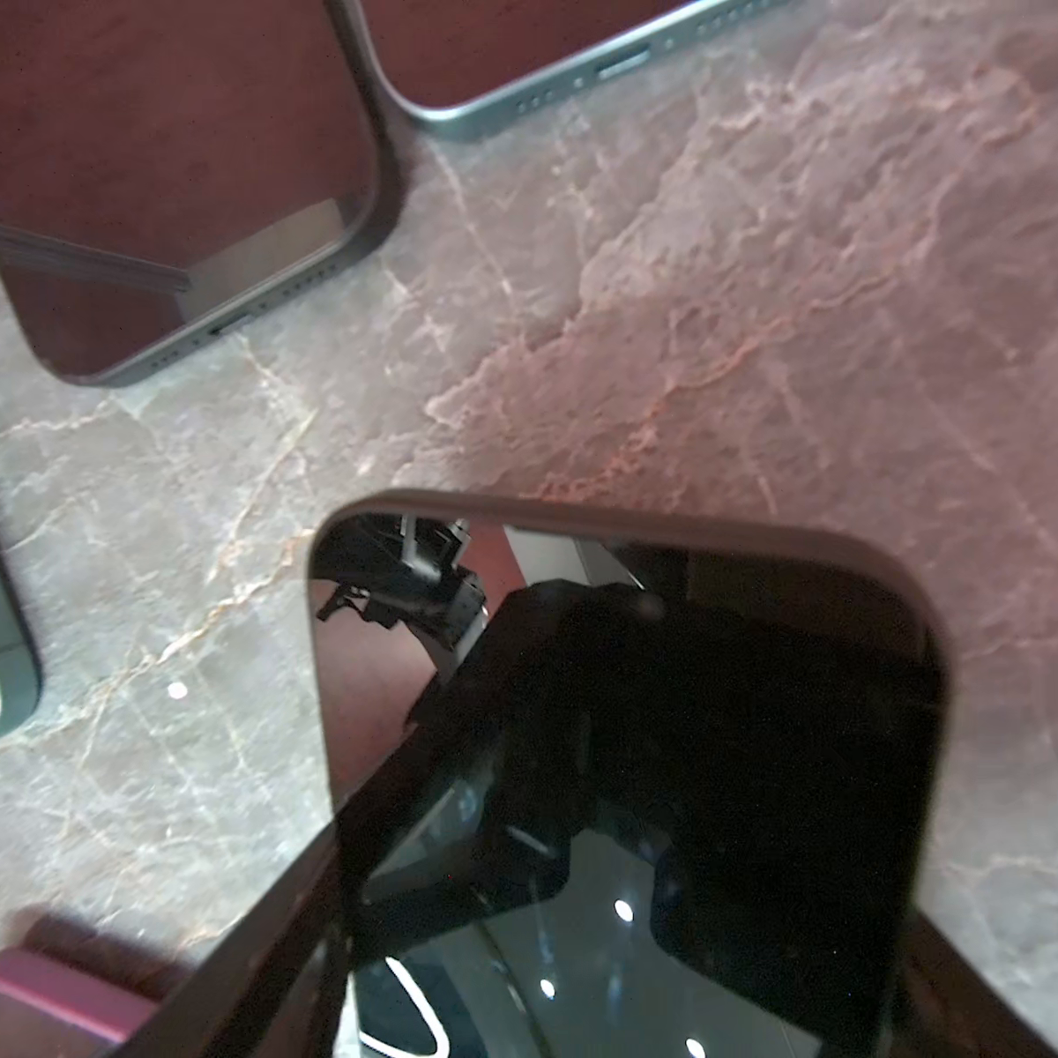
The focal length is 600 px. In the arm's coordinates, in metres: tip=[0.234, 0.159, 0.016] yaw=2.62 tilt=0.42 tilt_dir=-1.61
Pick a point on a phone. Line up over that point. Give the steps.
Phone: pixel (167, 148)
Spot straight below the gripper: (576, 820)
Error right in the picture ≈ -0.065 m
Error up in the picture ≈ 0.105 m
Picture right, in the arm's axes = (cos(yaw), sin(yaw)) = (cos(2.62), sin(2.62)) = (-0.867, 0.498)
Picture up, in the arm's axes = (-sin(yaw), cos(yaw)) = (-0.498, -0.867)
Move = error right * picture right + error up * picture up = -0.065 * (-0.867, 0.498) + 0.105 * (-0.498, -0.867) = (0.004, -0.123) m
New position = tip + move = (0.234, 0.159) + (0.004, -0.123) = (0.238, 0.036) m
Distance to move = sqrt(0.004^2 + (-0.123)^2) = 0.123 m
Already lined up (within 0.02 m)? 0.123 >= 0.02, so no
